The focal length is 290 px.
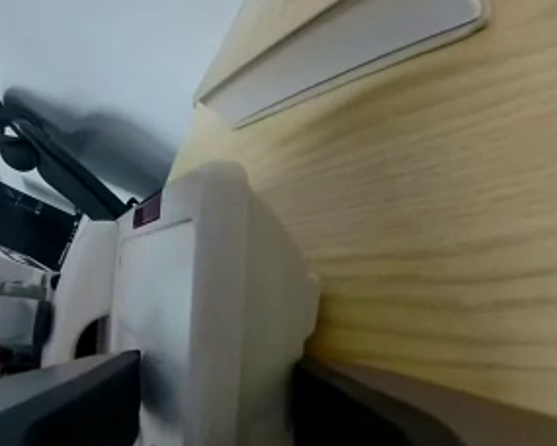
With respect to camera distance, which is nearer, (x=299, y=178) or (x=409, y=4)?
(x=409, y=4)

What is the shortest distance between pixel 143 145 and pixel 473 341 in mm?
743

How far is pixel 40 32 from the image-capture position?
34.6cm

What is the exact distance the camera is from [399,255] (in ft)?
0.363

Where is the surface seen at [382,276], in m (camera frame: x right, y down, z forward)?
(0.040, 0.020, 0.113)

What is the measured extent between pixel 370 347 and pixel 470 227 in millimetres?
54

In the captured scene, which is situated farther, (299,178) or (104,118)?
(104,118)

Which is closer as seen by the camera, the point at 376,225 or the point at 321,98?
the point at 376,225

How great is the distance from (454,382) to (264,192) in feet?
0.487

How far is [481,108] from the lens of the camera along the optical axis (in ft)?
0.333

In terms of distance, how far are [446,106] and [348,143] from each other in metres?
0.051

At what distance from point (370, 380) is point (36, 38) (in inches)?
25.52

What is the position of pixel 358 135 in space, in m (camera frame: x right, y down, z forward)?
(0.042, -0.044, 0.149)

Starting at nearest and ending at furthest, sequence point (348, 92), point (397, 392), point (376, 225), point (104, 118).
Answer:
point (397, 392)
point (376, 225)
point (348, 92)
point (104, 118)

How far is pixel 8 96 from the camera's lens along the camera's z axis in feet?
1.776

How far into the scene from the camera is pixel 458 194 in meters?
0.101

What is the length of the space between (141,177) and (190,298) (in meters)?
0.902

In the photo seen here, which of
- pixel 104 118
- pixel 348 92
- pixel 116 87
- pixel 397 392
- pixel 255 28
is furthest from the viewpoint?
pixel 104 118

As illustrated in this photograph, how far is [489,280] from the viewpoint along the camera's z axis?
0.083m

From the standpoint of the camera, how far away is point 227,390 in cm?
7.1

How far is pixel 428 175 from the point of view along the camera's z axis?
11.2cm

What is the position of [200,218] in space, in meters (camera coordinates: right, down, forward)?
(-0.021, -0.001, 0.078)

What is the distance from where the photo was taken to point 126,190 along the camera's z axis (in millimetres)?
1022
